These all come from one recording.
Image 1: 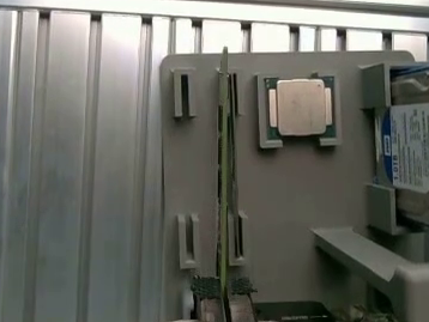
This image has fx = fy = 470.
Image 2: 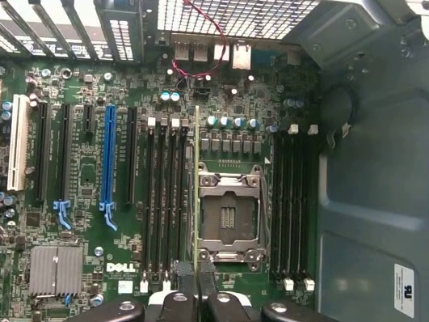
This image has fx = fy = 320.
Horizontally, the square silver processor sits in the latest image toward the left.
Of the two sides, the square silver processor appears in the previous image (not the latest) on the right.
